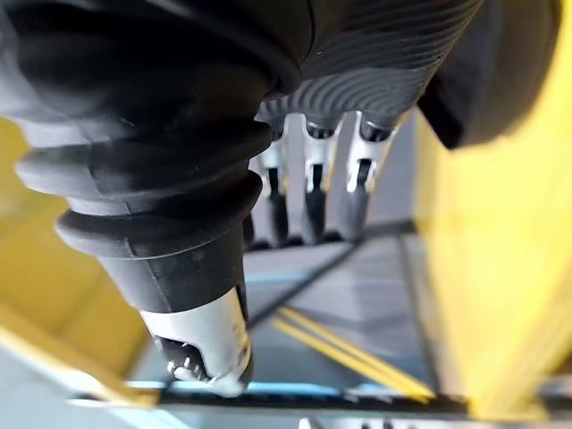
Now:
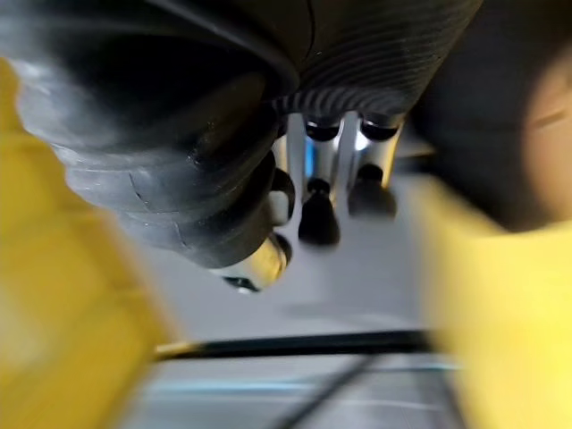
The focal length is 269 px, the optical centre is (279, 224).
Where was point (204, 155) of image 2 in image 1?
on the gripper
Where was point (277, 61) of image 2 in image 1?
on the gripper
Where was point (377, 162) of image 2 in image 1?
moved
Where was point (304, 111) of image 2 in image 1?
on the gripper
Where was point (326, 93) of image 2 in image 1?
on the gripper
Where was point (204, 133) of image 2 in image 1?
on the gripper
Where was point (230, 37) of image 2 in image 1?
on the gripper
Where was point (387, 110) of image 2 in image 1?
on the gripper
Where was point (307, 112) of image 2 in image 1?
on the gripper
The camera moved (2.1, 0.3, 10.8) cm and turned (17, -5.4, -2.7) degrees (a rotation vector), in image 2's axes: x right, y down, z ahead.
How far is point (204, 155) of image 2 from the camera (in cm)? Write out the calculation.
In image 1: it moves with the camera, so can't triangulate
Depth by eye ≈ 5.6 cm
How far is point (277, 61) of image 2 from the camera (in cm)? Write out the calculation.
In image 1: it moves with the camera, so can't triangulate
Depth by eye ≈ 5.3 cm
